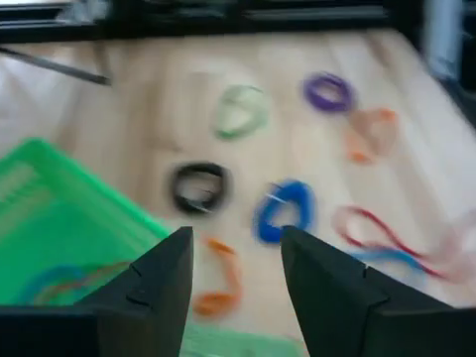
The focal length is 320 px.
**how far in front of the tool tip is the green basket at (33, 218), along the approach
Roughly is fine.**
13 cm

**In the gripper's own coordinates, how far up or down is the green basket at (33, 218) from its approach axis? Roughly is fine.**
6 cm down

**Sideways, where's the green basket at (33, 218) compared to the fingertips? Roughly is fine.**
15 cm left

